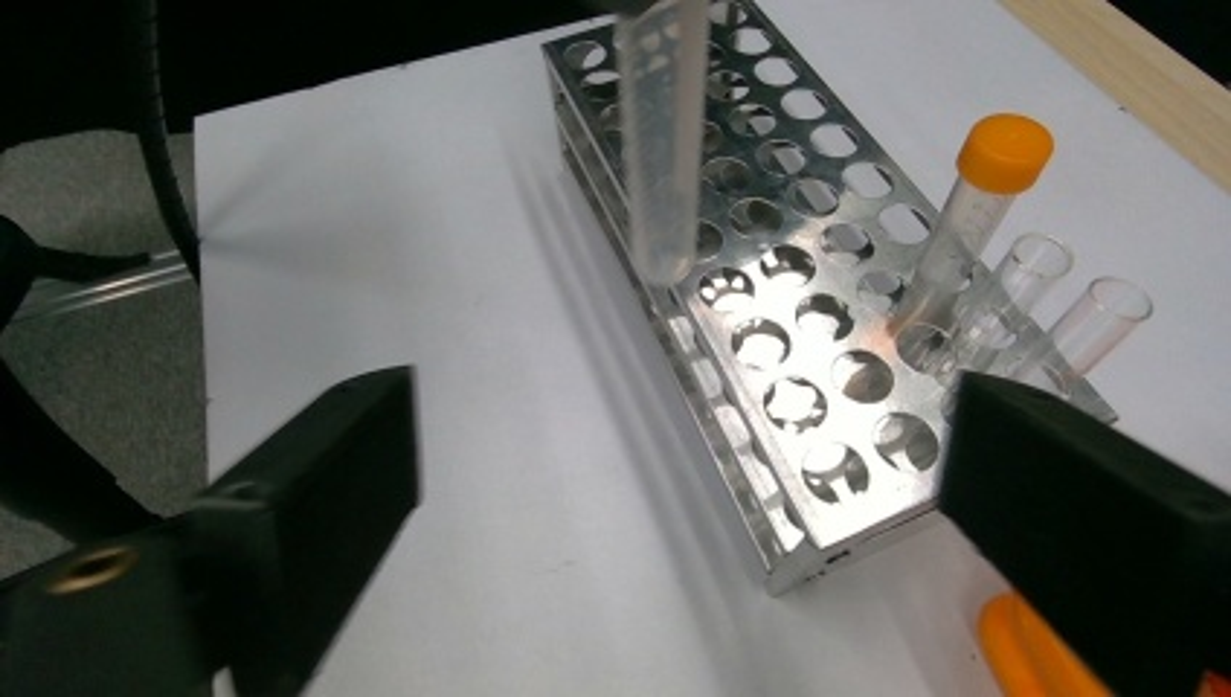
Q1. After turning this image 90 degrees to the right, is the orange cap @ (1005, 152) in the bottom or top half?
A1. Bottom.

Q2. If this photo were printed across a two-page spread, which page would the metal rack @ (817, 413) be on, right or left?
A2. Right.

Q3. For the part of the metal rack @ (817, 413) to be kept by the crop, which half of the frame should be trimmed off, left or right?
A3. Left.

